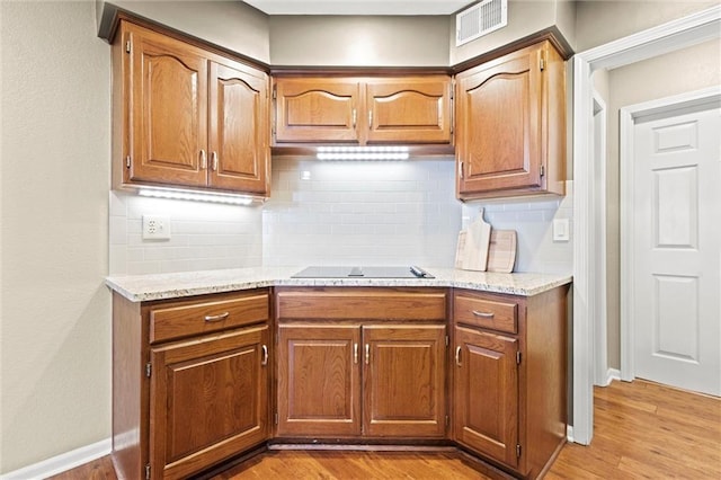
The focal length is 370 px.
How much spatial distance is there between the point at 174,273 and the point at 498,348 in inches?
68.6

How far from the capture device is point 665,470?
1.74 metres

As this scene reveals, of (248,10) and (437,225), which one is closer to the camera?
(248,10)

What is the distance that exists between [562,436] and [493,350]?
0.77 meters

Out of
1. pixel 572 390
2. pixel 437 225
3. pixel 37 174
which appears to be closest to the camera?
pixel 37 174

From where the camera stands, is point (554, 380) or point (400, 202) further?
point (400, 202)

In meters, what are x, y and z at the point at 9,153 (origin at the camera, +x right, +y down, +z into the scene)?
(-1.52, -0.37, 1.62)

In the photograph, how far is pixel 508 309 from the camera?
1630mm

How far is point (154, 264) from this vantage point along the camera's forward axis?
6.64 ft

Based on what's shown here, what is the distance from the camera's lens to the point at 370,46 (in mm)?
2166

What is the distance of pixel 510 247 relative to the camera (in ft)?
7.25

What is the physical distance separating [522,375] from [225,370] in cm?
130

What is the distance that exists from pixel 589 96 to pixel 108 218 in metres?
2.62

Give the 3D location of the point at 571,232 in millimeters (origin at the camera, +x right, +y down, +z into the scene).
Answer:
(1147, -40, 2029)

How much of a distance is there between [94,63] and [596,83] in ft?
10.2

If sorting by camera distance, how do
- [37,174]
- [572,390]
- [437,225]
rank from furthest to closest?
[437,225] > [572,390] > [37,174]

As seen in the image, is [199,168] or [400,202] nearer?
[199,168]

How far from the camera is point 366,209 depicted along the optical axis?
2.56 metres

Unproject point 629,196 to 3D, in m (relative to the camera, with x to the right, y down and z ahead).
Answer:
(2.06, -0.33, 2.87)

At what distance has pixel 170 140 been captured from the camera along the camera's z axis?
5.97 ft

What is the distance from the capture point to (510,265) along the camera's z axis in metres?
2.19

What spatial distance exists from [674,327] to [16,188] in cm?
406

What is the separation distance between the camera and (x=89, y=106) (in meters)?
1.84
